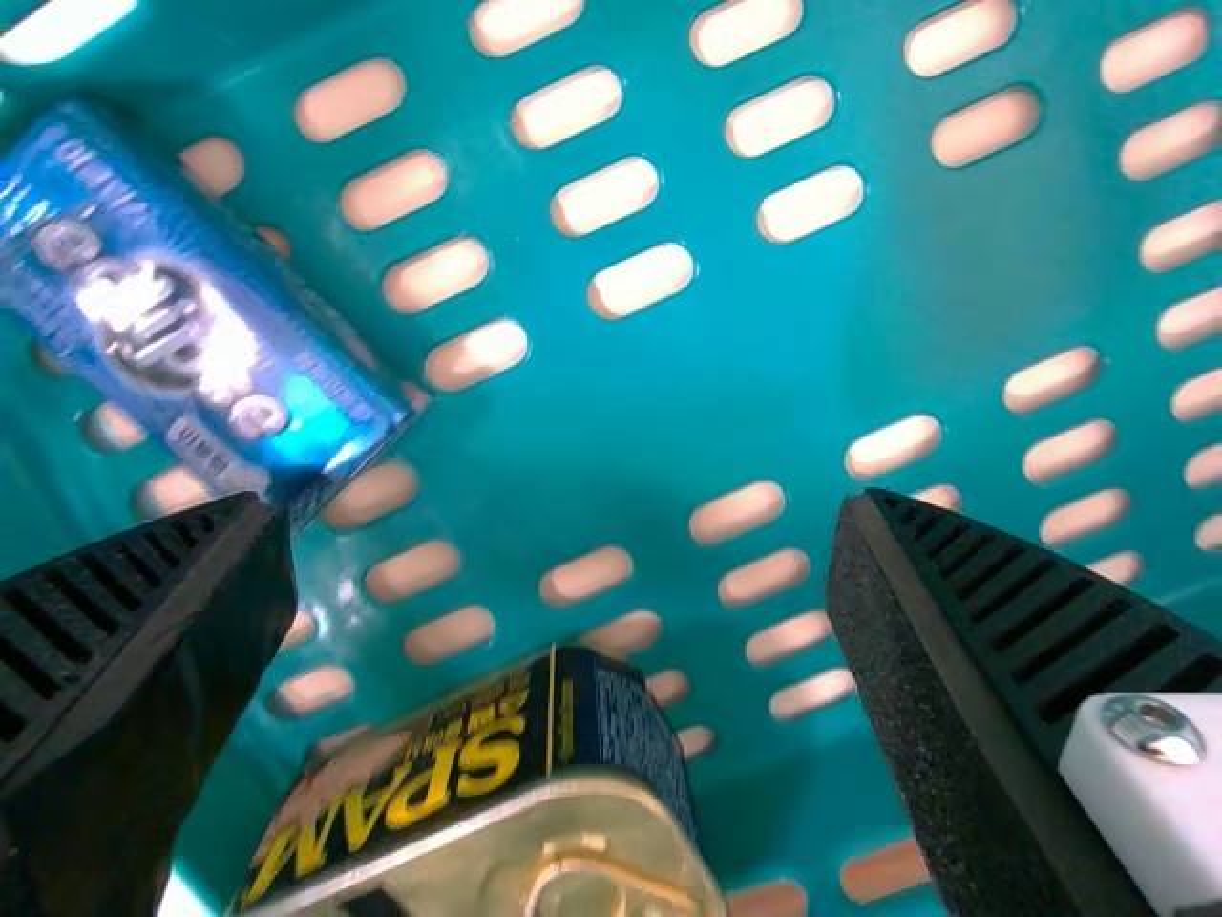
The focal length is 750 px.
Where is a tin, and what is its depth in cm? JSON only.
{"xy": [602, 839], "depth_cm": 13.0}
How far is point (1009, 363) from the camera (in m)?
0.16
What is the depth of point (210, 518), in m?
0.11
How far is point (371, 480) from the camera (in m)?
0.16
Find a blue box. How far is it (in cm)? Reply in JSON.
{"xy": [189, 316], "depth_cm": 13.0}
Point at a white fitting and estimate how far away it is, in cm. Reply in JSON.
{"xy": [1159, 765], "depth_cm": 5.8}
